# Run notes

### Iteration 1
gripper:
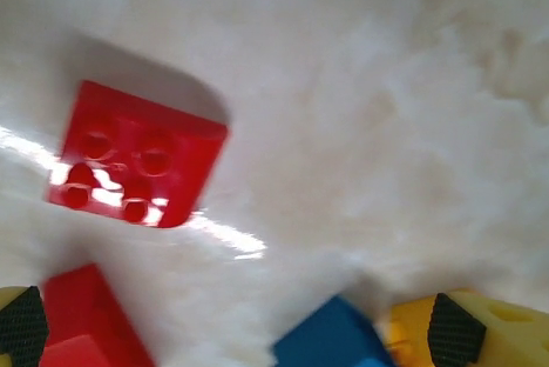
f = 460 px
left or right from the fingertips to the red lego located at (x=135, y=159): left

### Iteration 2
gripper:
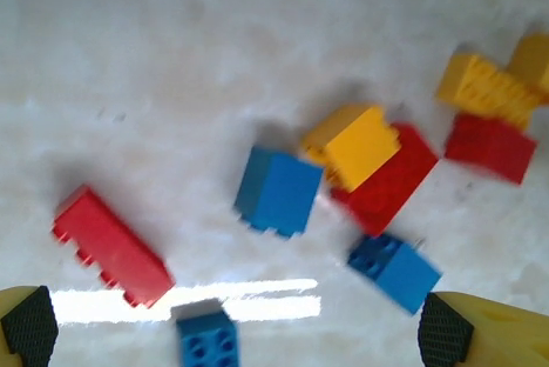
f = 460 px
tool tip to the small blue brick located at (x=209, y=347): 7in
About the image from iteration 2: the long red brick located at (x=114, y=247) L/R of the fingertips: left

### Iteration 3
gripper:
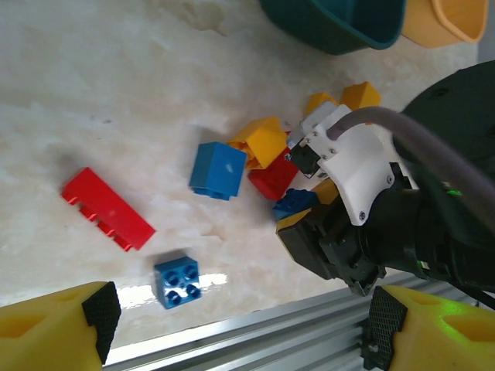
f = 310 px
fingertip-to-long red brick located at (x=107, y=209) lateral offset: left by 4in
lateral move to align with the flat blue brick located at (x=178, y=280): left by 2in
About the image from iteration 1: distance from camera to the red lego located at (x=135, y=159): 5in

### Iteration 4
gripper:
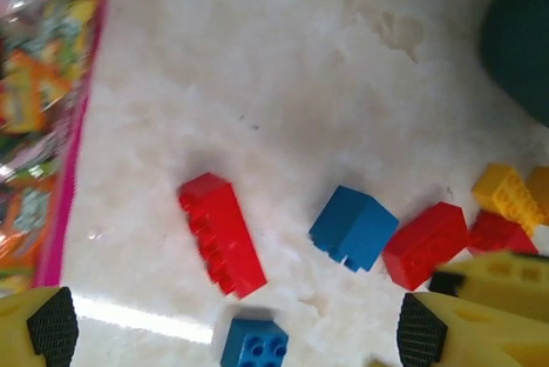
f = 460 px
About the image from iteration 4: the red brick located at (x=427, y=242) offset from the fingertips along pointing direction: 7in
